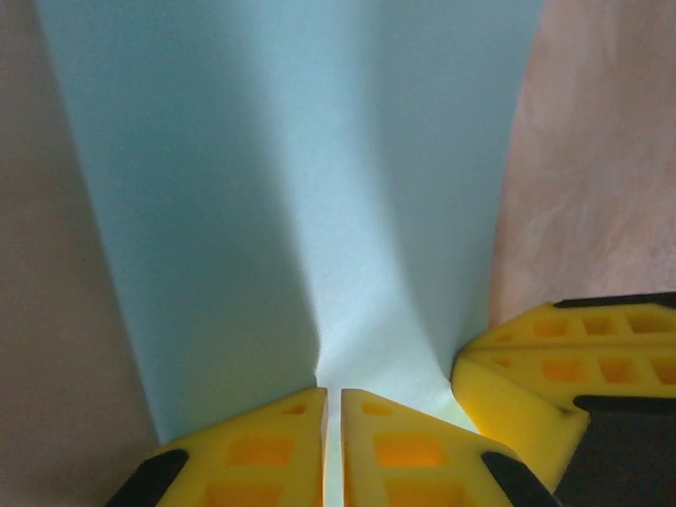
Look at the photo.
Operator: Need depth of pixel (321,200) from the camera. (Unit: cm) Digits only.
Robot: 7.8
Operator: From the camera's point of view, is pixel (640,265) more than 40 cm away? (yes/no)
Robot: No
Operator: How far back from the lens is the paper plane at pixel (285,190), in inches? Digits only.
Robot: 2.9
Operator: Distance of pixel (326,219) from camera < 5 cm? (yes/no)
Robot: No
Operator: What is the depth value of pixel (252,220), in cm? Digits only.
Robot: 7.1
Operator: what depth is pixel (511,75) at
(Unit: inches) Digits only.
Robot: 4.1
